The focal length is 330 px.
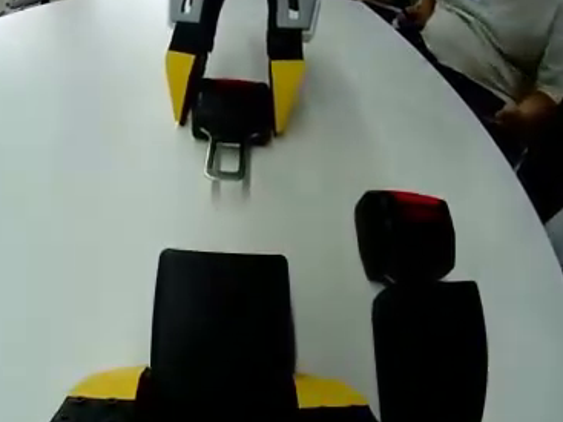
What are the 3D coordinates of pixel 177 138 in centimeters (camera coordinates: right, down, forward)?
(-6.6, -4.7, 19.9)

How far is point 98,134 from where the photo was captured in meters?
0.191

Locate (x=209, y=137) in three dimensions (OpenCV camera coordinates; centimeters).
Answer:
(-4.3, -4.5, 19.2)

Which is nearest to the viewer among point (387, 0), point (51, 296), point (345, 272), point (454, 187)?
point (51, 296)

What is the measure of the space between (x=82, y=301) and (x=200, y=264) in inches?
2.60

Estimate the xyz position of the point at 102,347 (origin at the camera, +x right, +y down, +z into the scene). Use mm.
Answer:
(-74, 59, 114)

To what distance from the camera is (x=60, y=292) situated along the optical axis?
0.406 ft

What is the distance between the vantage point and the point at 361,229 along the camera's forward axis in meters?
0.170

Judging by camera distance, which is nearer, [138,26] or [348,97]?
[348,97]

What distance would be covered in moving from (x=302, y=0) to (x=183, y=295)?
19.0 centimetres

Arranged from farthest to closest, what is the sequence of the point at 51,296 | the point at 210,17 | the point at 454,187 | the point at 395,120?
1. the point at 395,120
2. the point at 454,187
3. the point at 210,17
4. the point at 51,296

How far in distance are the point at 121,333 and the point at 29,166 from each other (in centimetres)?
13.6

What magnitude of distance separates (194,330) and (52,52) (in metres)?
0.356

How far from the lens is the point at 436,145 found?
253mm

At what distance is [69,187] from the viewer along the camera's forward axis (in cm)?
16.0

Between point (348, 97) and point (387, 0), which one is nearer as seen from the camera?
point (348, 97)

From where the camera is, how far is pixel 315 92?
26.2cm

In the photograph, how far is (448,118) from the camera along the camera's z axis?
0.952 feet

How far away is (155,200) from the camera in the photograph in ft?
0.546

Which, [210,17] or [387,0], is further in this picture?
[387,0]

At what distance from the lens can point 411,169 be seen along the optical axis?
0.223m

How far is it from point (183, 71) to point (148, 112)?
4.5 cm

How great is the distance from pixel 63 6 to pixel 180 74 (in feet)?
1.444
